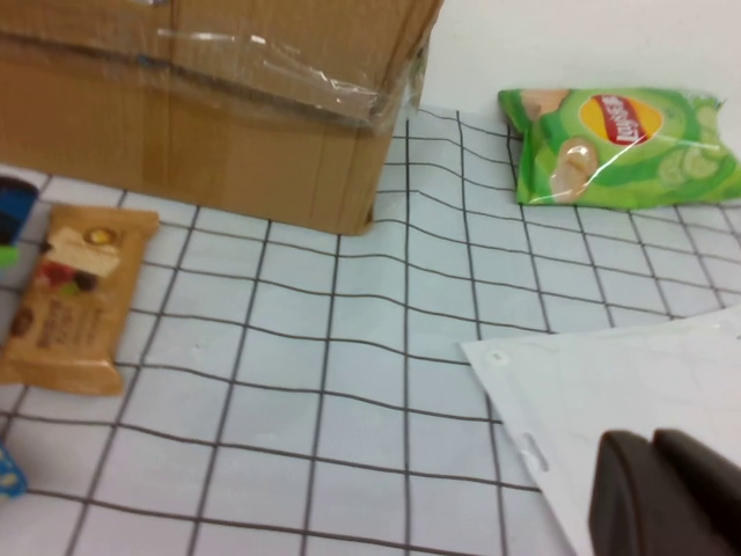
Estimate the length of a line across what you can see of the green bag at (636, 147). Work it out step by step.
Actual size ≈ 16.6 cm
Endpoints: (524, 149), (727, 147)
Size in pixels = √((727 − 524)² + (149 − 147)²) = 203 px
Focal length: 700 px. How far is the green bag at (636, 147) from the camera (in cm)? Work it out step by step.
Distance from the camera = focal length × actual size ÷ size in pixels = 700 × 16.6 ÷ 203 = 57.2 cm
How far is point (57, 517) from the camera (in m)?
0.314
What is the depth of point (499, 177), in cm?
60.0
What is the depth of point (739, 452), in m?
0.441
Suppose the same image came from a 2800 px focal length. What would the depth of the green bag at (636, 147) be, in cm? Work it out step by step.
Distance from the camera = focal length × actual size ÷ size in pixels = 2800 × 16.6 ÷ 203 = 229.0 cm
